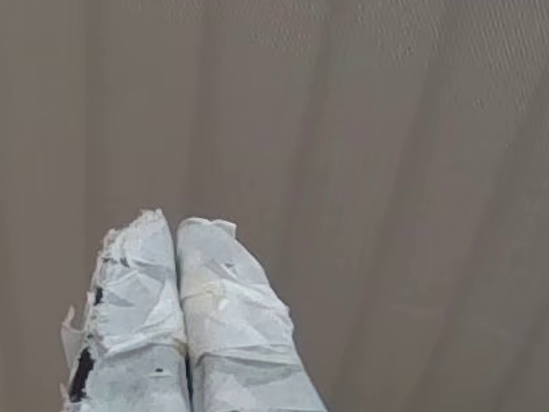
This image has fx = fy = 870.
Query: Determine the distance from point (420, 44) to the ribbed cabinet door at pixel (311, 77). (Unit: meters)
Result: Roughly 0.042 m.
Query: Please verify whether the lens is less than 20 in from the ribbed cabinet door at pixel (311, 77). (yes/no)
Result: yes
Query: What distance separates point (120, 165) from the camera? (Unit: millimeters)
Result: It's 367 mm away.
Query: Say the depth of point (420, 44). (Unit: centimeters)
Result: About 35.4 cm from the camera.
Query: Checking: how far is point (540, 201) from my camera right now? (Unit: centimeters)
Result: 41.1 cm.
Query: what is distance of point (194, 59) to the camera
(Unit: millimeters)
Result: Its depth is about 343 mm.
